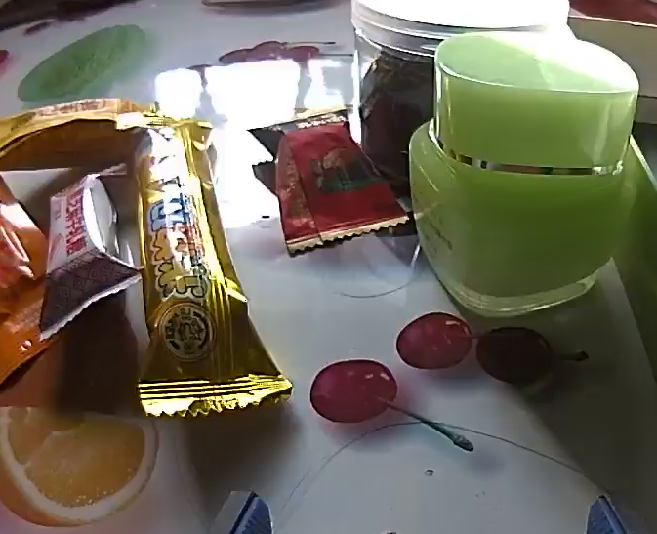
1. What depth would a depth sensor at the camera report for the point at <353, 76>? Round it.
It's about 26 centimetres away.
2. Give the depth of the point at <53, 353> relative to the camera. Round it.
About 16 centimetres from the camera.
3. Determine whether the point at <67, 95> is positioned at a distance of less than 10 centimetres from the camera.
no
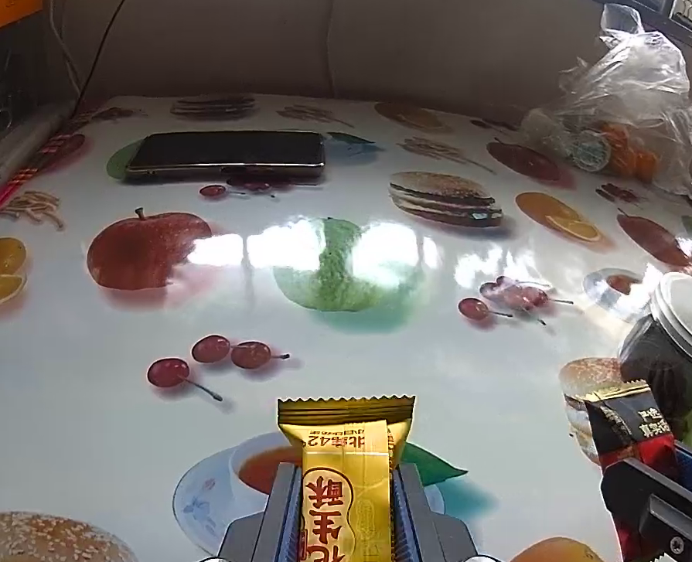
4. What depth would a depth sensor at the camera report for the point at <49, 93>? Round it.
It's about 48 centimetres away.
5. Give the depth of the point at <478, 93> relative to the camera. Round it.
About 57 centimetres from the camera.
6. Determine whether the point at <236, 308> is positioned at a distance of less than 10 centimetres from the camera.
no
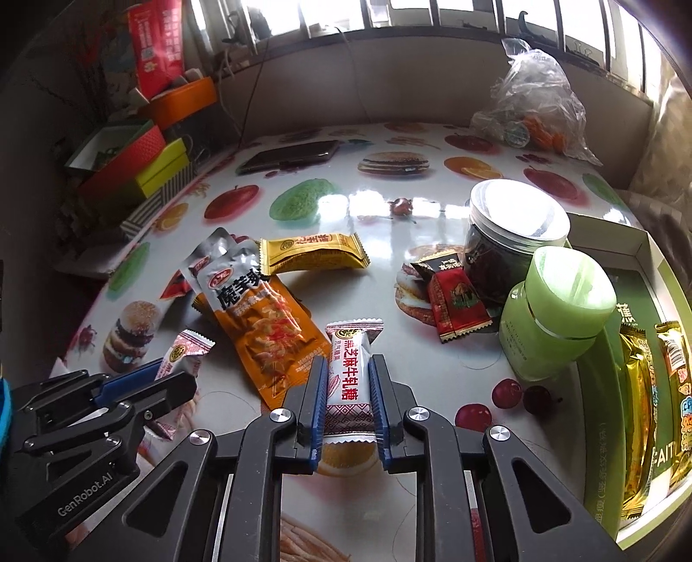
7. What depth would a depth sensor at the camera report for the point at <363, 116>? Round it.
It's about 49 centimetres away.
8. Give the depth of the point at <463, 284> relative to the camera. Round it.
About 16 centimetres from the camera.
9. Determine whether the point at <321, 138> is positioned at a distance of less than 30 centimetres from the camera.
no
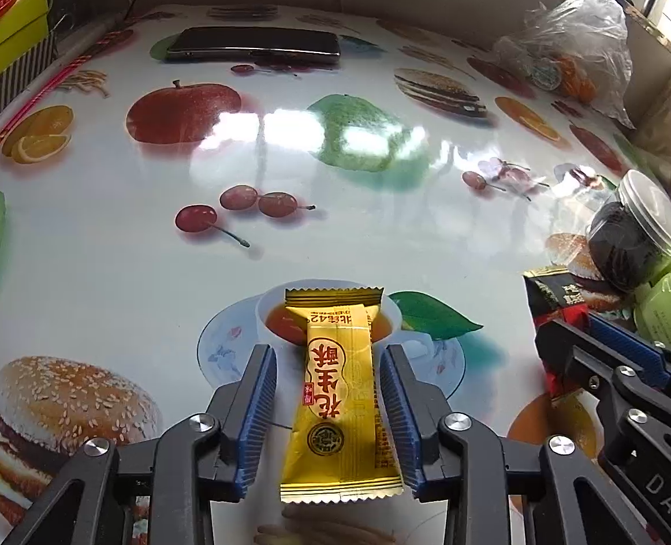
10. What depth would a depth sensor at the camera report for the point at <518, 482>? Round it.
It's about 6 centimetres away.
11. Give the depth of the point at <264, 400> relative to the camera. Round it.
About 10 centimetres from the camera.
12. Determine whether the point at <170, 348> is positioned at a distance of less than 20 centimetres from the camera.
yes
